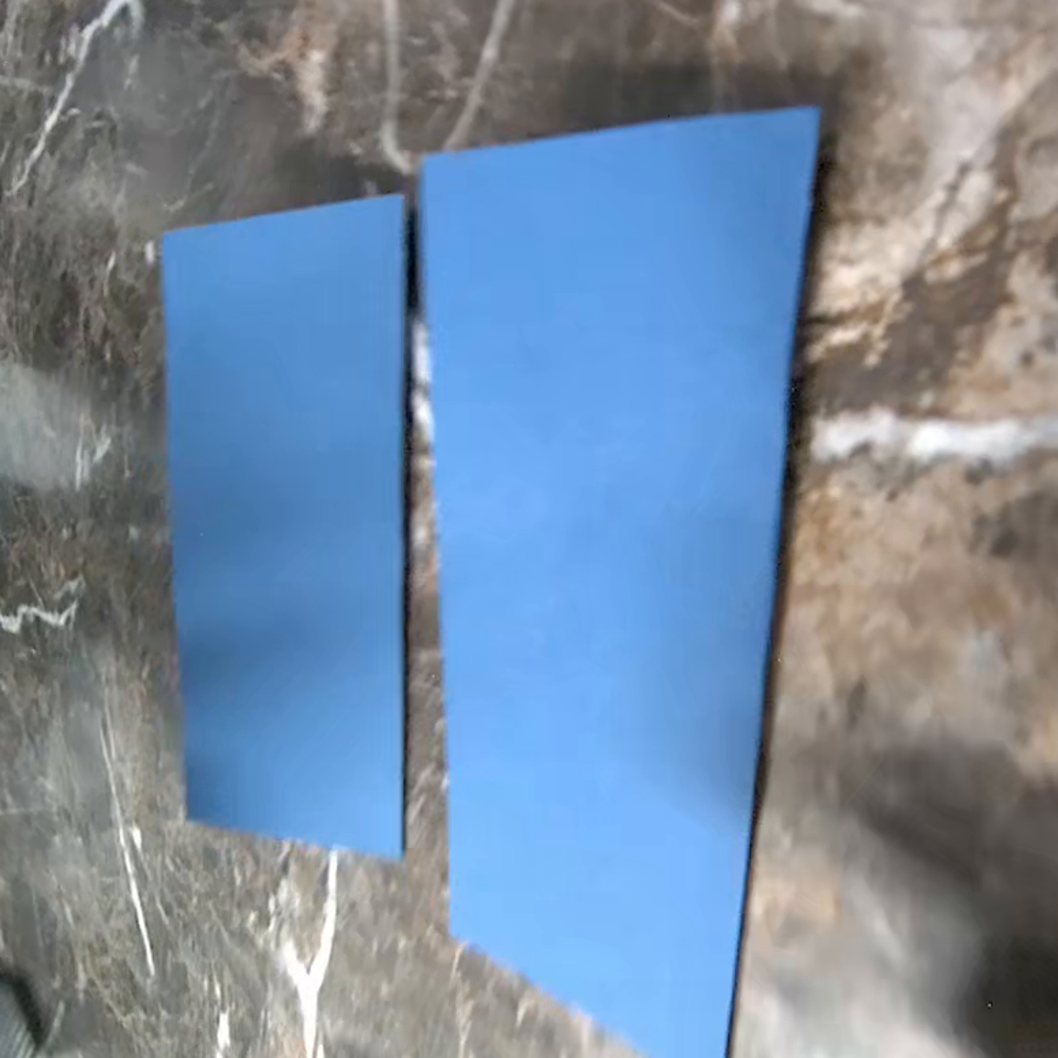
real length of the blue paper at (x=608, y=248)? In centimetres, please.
12.4cm

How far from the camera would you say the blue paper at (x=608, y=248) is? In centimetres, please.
13.1cm

